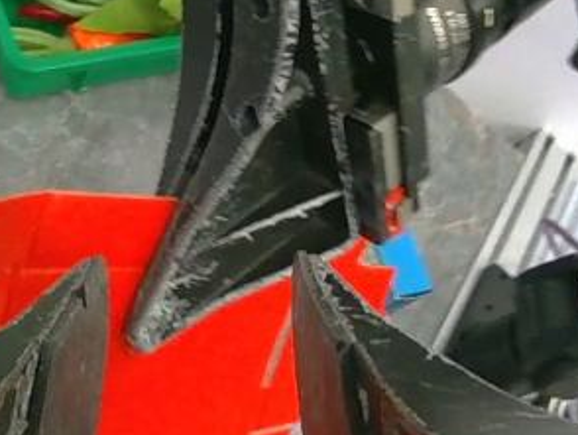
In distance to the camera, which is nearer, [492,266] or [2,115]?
[2,115]

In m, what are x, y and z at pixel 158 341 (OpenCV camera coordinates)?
(-0.041, 0.038, 0.240)

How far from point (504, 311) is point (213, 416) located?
0.458 metres

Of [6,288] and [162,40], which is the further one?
[162,40]

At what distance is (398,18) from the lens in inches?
7.67

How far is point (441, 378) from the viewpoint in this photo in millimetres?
91

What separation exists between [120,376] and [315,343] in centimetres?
14.4

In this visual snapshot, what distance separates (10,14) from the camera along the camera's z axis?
561 millimetres

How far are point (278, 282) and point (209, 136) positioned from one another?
0.071 m

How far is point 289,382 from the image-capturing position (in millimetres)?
315

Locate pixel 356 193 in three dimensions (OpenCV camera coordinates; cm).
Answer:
(2.1, -0.8, 24.4)

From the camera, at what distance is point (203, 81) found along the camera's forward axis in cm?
22.5

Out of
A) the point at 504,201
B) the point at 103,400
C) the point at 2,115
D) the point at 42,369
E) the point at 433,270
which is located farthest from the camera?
the point at 504,201

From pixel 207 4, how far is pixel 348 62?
4.5 centimetres

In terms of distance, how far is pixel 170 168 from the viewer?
0.235m

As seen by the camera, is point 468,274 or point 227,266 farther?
point 468,274

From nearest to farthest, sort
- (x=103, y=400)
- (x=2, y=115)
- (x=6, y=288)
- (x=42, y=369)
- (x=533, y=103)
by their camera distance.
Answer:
1. (x=42, y=369)
2. (x=6, y=288)
3. (x=103, y=400)
4. (x=2, y=115)
5. (x=533, y=103)

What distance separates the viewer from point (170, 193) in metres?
0.234

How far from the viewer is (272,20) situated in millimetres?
198

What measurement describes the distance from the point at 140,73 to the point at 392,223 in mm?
411

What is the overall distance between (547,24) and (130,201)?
0.655 m

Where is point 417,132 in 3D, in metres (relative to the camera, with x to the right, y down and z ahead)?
(0.038, -0.025, 0.234)

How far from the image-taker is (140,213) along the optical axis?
8.70 inches
